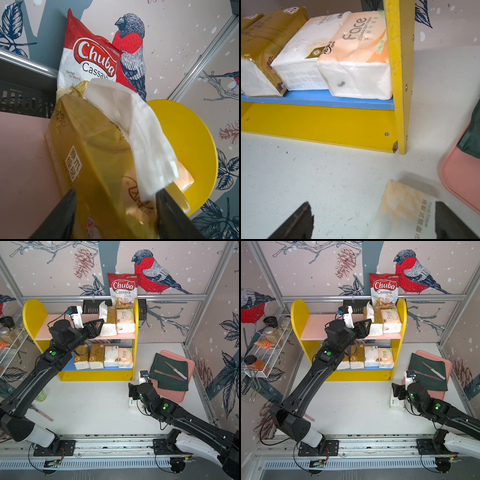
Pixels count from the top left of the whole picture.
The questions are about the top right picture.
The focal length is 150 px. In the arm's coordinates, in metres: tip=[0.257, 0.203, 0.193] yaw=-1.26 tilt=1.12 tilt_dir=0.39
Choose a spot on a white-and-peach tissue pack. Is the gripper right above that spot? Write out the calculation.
White-and-peach tissue pack: pixel (402, 222)
Where the gripper would land: (388, 227)
Offset right in the picture ≈ 0.018 m
Offset up in the picture ≈ 0.006 m
Picture right, in the arm's axes = (cos(yaw), sin(yaw)) = (cos(-1.26), sin(-1.26)) = (0.306, -0.952)
Picture up, in the arm's axes = (-sin(yaw), cos(yaw)) = (0.952, 0.306)
Move = offset right × picture right + offset up × picture up = 0.018 × (0.306, -0.952) + 0.006 × (0.952, 0.306) = (0.011, -0.015) m
New position = tip + move = (0.257, 0.203) + (0.011, -0.015) = (0.268, 0.188) m
Distance to move = √(0.011² + (-0.015)²) = 0.019 m
Lined up (within 0.02 m)? 0.019 < 0.02, so yes
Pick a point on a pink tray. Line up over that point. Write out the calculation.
Pink tray: pixel (468, 177)
Where the gripper would land: (388, 227)
Offset right in the picture ≈ 0.137 m
Offset up in the picture ≈ 0.071 m
Picture right, in the arm's axes = (cos(yaw), sin(yaw)) = (cos(-1.26), sin(-1.26)) = (0.306, -0.952)
Picture up, in the arm's axes = (-sin(yaw), cos(yaw)) = (0.952, 0.306)
Move = offset right × picture right + offset up × picture up = 0.137 × (0.306, -0.952) + 0.071 × (0.952, 0.306) = (0.110, -0.109) m
New position = tip + move = (0.257, 0.203) + (0.110, -0.109) = (0.367, 0.094) m
Distance to move = √(0.110² + (-0.109)²) = 0.155 m
Lined up already (within 0.02 m)? 0.155 ≥ 0.02, so no
